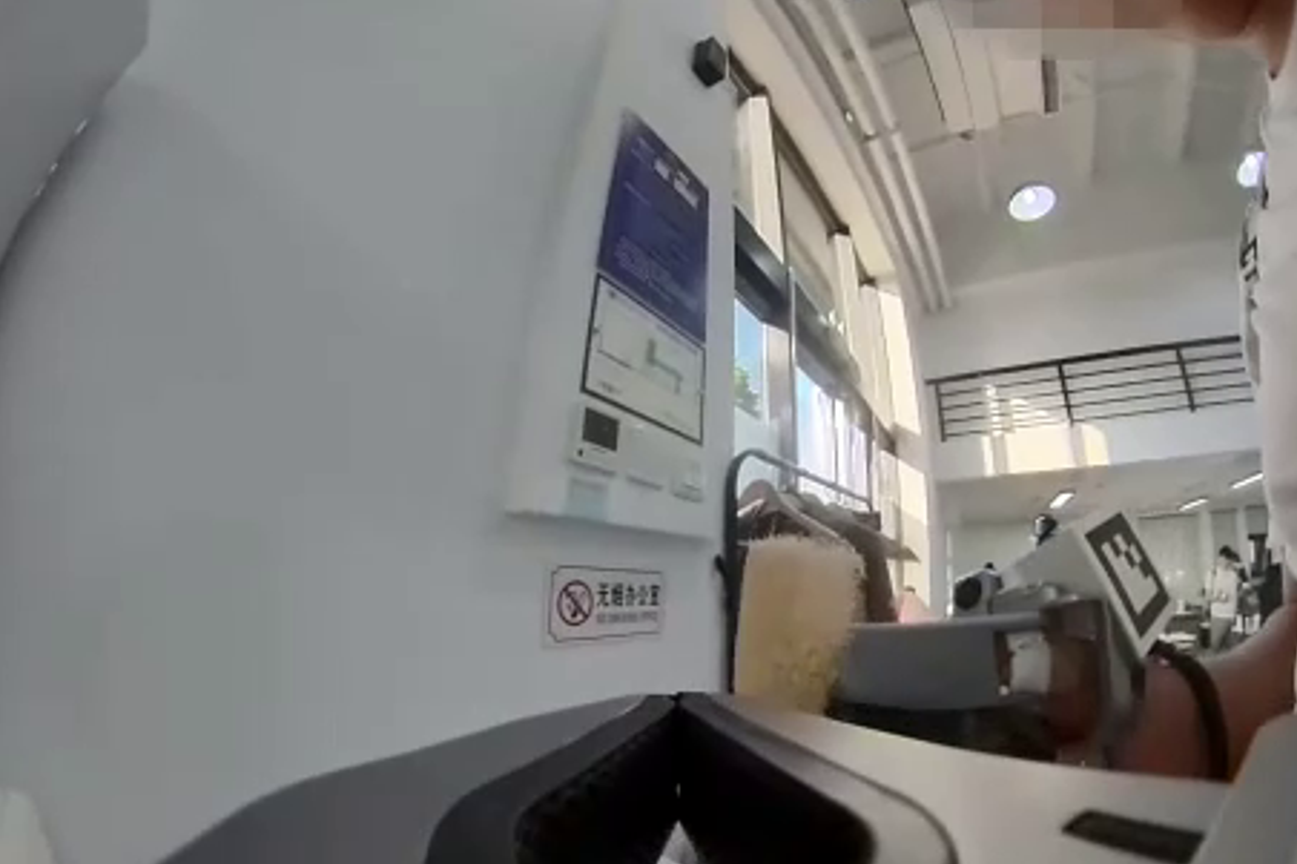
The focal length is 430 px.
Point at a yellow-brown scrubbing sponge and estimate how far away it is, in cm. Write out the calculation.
Pixel: (802, 589)
Edges: (742, 618), (847, 629)
Span in the image = sqrt((847 - 742)^2 + (629 - 618)^2) = 106 px
Actual span: about 3.8 cm
Distance from the camera = focal length * actual span / span in the image = 430 * 3.8 / 106 = 15.4 cm
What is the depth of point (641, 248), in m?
0.76
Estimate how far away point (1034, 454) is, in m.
3.88
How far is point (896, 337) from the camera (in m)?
4.25
